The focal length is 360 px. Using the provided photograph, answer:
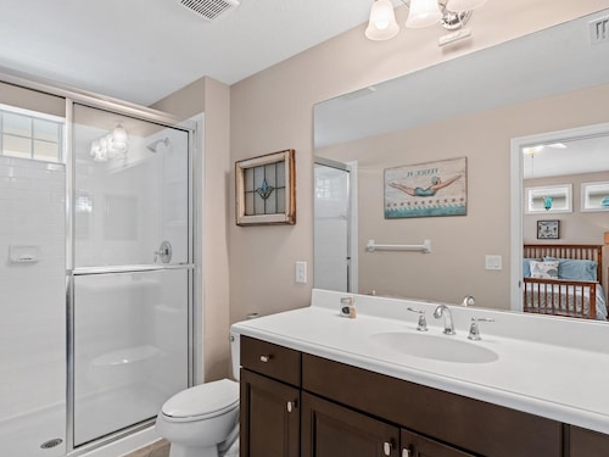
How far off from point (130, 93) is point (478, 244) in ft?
8.68

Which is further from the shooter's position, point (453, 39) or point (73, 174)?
point (73, 174)

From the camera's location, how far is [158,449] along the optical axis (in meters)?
2.19

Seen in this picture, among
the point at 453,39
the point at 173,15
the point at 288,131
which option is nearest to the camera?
the point at 453,39

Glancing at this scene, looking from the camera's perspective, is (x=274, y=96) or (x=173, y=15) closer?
(x=173, y=15)

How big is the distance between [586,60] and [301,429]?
65.5 inches

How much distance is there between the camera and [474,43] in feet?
4.87

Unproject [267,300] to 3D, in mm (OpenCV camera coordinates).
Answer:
(-239, 466, 2305)

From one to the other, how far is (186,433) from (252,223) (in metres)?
1.23

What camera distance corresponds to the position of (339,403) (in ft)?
3.99

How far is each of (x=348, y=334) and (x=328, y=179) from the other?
34.9 inches

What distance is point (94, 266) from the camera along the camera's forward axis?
7.05ft

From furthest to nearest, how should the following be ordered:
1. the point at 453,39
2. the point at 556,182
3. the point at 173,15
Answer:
the point at 173,15, the point at 453,39, the point at 556,182

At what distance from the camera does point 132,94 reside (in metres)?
2.77

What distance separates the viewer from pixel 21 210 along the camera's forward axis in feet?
7.94

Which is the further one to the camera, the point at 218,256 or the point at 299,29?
the point at 218,256

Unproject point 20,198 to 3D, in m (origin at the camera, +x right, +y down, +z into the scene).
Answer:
(-1.90, -0.20, 2.41)

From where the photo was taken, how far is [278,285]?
2242mm

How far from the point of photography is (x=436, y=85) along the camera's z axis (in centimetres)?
159

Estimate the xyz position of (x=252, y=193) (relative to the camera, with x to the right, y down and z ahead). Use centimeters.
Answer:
(-35, -24, 241)

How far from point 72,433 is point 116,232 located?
117cm

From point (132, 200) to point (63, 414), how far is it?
148cm

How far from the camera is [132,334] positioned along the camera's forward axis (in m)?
2.46
